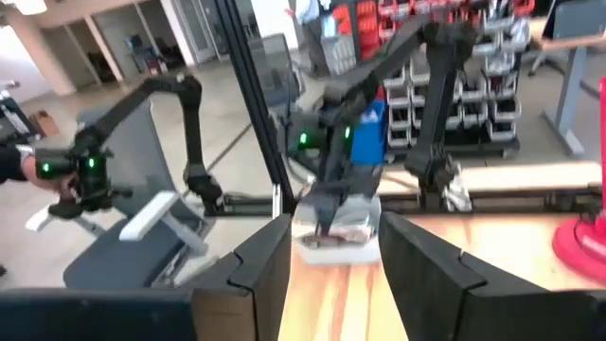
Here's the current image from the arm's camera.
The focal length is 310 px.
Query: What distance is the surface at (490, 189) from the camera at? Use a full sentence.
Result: Along the camera's viewing axis, the surface at (490, 189) is 28.7 in out.
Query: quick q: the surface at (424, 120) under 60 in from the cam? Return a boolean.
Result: True
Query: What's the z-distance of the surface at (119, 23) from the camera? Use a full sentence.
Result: Measured from the camera, the surface at (119, 23) is 204.8 in away.
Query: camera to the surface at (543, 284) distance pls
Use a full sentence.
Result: In this image, the depth of the surface at (543, 284) is roughly 20.6 in.
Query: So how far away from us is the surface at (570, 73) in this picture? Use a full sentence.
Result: The surface at (570, 73) has a depth from the camera of 81.2 in.
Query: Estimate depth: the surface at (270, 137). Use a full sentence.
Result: The distance from the camera to the surface at (270, 137) comes out to 28.1 in.
